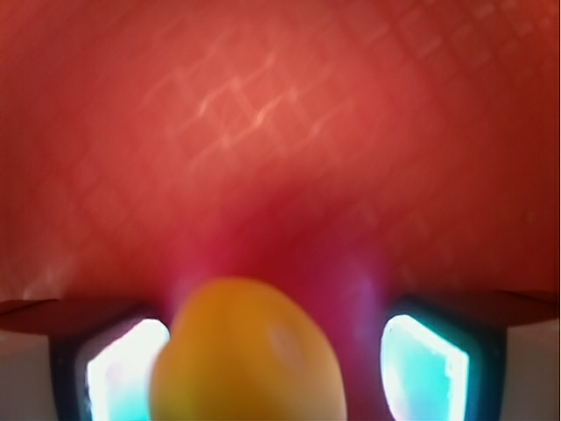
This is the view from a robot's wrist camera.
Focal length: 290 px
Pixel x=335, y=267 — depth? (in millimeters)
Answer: 75 mm
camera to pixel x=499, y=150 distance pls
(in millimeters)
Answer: 72 mm
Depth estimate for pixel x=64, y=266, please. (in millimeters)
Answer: 76 mm
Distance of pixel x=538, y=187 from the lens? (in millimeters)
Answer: 73 mm
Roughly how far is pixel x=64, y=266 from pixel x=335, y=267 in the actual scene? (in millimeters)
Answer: 73 mm
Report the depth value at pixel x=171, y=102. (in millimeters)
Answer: 72 mm
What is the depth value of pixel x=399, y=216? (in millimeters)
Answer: 74 mm
